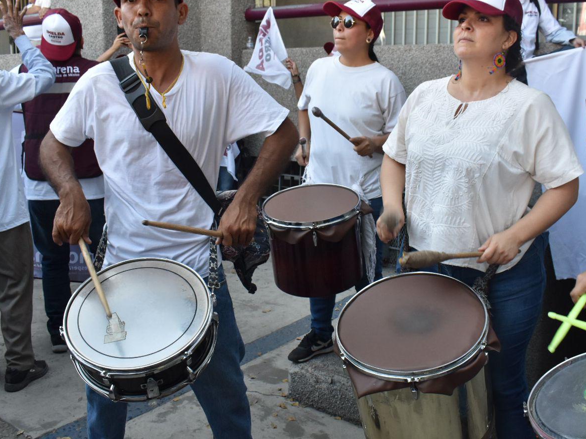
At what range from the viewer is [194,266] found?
2.66 m

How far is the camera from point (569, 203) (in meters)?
2.53

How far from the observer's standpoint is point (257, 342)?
4.74m

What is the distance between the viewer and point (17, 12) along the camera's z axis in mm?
4699

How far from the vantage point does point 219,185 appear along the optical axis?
6.96m

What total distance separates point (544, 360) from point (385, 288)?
4.62 ft

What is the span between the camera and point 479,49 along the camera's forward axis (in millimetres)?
2618

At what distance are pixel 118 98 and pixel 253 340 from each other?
2.57 m

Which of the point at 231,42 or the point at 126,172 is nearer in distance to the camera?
the point at 126,172

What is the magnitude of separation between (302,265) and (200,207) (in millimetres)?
751

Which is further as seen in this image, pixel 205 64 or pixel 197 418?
pixel 197 418

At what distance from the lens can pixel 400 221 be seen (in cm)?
270

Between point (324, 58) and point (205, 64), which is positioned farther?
point (324, 58)

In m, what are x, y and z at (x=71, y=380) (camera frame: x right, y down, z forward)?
(-1.39, 1.01, 4.36)

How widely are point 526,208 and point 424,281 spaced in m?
0.56

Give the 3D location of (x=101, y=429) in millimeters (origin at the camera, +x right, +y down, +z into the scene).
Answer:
(-726, 801, 2634)

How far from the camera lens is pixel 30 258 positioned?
4.35 m

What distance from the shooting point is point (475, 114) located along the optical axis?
101 inches

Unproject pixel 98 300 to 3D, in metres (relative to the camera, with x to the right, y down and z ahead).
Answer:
(-0.67, 0.28, 2.40)

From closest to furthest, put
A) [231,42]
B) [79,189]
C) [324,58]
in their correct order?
[79,189] < [324,58] < [231,42]

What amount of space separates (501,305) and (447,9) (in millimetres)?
1206

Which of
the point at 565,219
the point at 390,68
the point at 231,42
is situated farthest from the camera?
the point at 231,42

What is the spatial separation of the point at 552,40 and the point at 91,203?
10.5 ft
